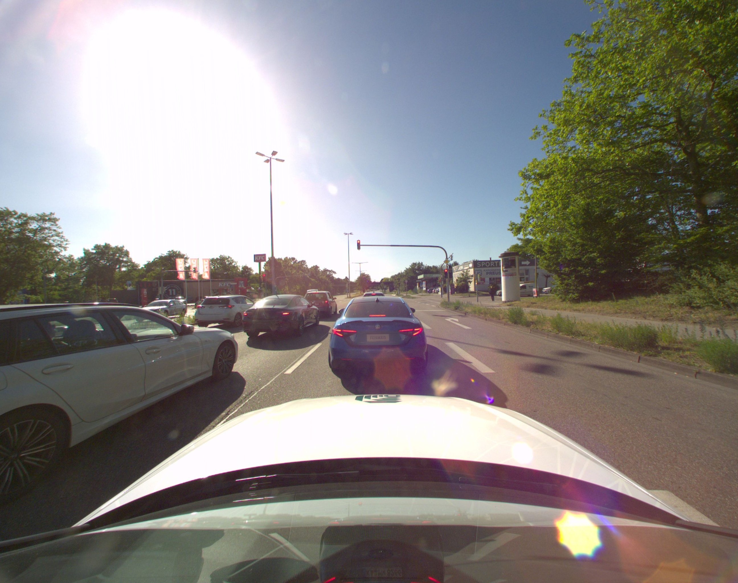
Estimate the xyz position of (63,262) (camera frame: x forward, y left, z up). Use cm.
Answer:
(2219, 2499, 214)

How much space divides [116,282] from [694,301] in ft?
351

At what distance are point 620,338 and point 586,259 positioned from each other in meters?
9.16

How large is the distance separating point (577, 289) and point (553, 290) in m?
1.41

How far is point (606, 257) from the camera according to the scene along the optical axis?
13.2 metres

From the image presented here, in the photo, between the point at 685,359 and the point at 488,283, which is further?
the point at 488,283

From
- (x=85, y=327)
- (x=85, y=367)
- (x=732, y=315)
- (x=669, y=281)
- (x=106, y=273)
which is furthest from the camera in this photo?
(x=106, y=273)

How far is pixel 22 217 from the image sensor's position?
20.5m

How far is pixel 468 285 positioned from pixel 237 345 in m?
53.3

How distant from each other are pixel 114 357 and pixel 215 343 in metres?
1.76

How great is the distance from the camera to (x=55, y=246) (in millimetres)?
22189

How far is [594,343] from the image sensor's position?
7010 millimetres

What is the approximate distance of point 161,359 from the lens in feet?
11.4

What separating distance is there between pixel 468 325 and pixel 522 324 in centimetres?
203

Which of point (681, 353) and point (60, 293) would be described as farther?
point (60, 293)

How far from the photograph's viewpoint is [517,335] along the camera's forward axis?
9.12 metres

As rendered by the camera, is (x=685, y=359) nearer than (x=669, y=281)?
Yes

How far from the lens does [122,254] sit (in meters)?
79.2

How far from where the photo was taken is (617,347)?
645 centimetres

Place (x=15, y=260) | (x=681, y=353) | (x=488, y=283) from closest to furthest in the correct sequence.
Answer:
(x=681, y=353)
(x=15, y=260)
(x=488, y=283)

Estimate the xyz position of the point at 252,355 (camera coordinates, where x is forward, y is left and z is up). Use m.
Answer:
(6.76, 2.98, -1.58)

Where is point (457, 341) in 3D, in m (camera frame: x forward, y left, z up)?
(8.18, -2.47, -1.50)

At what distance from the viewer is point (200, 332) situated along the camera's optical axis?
4.40m
